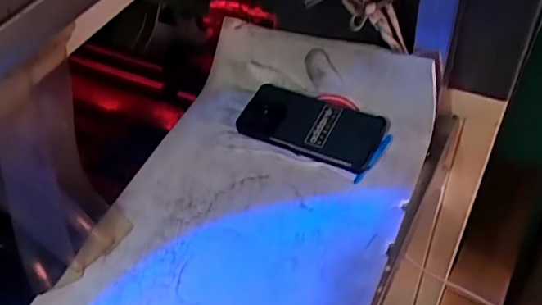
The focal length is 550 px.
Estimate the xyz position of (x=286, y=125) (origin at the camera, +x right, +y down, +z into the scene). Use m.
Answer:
(0.018, -0.033, 0.664)

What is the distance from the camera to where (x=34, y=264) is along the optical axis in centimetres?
52.5

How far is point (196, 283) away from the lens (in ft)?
1.749

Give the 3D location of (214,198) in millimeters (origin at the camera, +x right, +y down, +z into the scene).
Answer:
(-63, 52, 609)

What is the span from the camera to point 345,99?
26.03 inches

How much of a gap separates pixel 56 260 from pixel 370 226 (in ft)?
1.046

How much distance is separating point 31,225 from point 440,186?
20.40 inches

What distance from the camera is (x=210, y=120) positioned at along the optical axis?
678mm

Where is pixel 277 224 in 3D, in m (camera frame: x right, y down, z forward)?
(0.007, 0.076, 0.580)

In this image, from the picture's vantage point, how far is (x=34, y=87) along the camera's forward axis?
46.5 cm

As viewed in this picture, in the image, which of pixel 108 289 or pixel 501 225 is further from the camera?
pixel 501 225

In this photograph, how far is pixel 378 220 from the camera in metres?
0.573

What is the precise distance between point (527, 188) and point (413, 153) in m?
0.569

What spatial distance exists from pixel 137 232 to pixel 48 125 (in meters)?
0.150

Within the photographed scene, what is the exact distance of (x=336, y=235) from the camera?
560mm

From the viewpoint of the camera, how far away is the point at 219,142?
0.654m

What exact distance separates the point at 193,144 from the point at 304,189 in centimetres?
15.0

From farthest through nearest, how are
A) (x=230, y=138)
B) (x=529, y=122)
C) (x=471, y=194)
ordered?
(x=529, y=122) > (x=471, y=194) > (x=230, y=138)

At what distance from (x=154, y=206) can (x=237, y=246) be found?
4.23 inches

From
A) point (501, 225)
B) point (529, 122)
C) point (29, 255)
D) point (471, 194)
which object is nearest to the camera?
point (29, 255)

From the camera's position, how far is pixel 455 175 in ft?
2.444

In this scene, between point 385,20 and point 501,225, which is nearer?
point 385,20

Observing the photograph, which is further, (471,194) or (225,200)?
(471,194)
